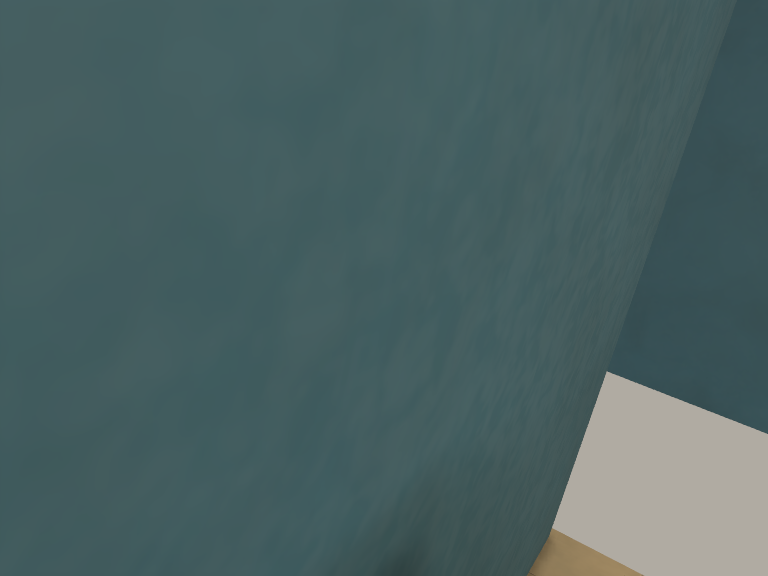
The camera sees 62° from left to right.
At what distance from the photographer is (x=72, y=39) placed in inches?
7.11

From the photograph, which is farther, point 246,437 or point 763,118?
point 763,118

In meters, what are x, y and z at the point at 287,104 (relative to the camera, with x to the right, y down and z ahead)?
(-0.041, -0.077, 0.268)

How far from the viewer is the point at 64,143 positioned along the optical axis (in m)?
0.189

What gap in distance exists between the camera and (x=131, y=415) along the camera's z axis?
0.823 ft

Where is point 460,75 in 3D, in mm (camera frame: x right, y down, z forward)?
(48, -132, 397)

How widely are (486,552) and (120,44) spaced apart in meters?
1.064

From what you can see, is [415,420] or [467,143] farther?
[415,420]

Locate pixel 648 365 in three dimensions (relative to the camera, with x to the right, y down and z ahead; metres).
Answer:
(1.362, 0.399, 3.282)

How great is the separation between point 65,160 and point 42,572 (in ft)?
0.511

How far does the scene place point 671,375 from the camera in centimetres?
323.3

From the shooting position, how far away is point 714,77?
290.5cm

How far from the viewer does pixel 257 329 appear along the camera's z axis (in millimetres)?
303

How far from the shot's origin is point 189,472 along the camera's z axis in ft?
0.969

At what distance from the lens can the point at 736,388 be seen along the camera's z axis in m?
3.092

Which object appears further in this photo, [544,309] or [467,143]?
[544,309]

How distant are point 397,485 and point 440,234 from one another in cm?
23.8

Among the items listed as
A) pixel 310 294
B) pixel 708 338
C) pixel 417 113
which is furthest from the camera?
pixel 708 338

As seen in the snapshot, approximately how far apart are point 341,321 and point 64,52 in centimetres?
22.0

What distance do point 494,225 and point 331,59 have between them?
294 mm

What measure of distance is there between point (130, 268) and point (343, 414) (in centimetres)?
22.0

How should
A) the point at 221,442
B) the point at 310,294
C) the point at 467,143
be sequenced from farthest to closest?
the point at 467,143, the point at 310,294, the point at 221,442

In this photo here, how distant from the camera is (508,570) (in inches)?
55.89
